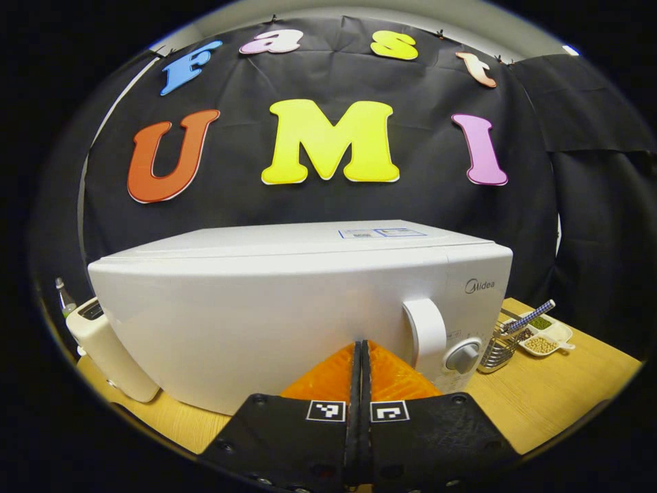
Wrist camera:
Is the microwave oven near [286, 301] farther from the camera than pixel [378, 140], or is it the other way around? pixel [378, 140]
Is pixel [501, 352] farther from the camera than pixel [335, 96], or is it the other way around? pixel [335, 96]
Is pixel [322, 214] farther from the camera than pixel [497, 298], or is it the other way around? pixel [322, 214]
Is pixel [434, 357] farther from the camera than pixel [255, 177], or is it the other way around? pixel [255, 177]
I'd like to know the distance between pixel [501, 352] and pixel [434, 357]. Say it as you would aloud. twenty-four centimetres
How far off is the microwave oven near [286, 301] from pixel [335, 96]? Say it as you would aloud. sixty centimetres
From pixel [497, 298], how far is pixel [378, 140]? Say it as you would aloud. fifty-one centimetres
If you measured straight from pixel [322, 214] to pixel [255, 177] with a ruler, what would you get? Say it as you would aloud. nineteen centimetres
